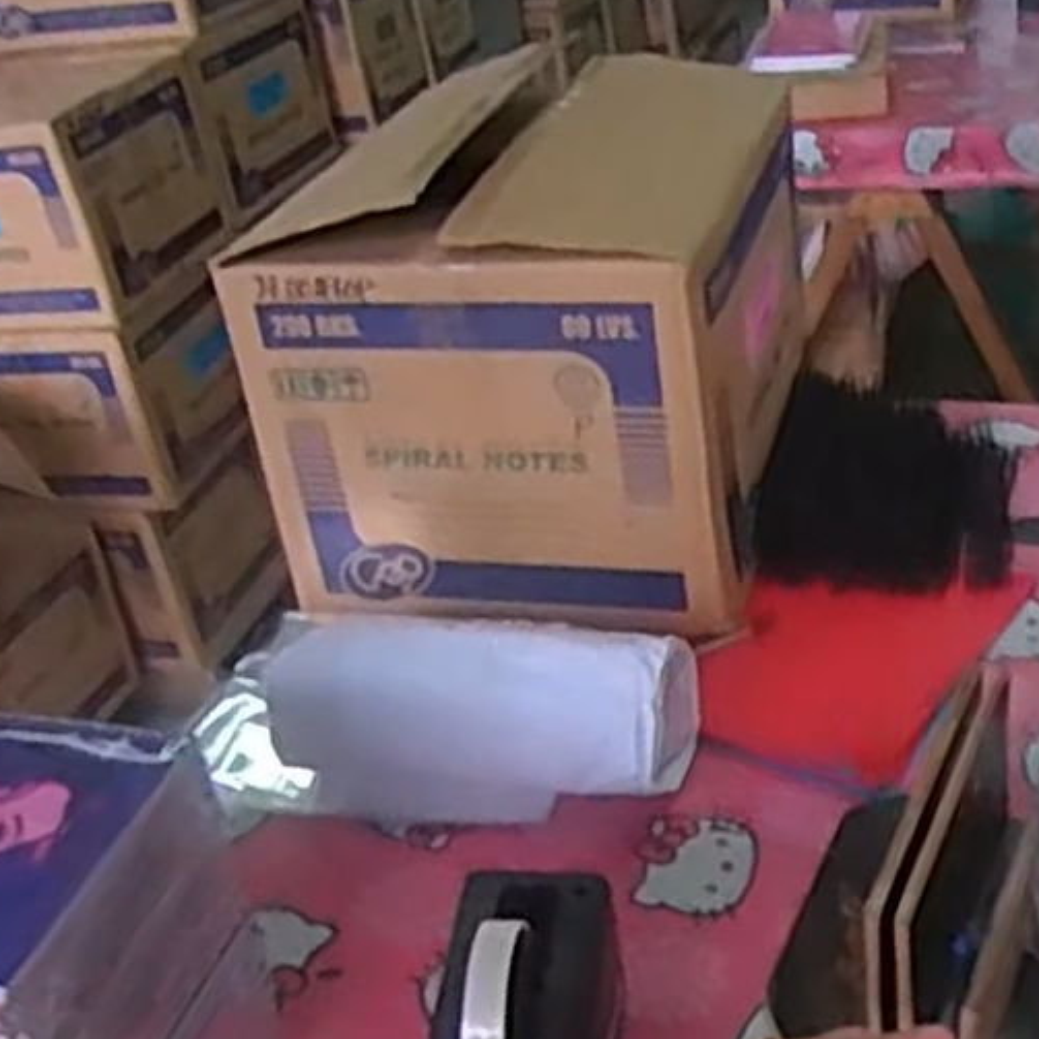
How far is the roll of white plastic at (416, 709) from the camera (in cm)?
95.3
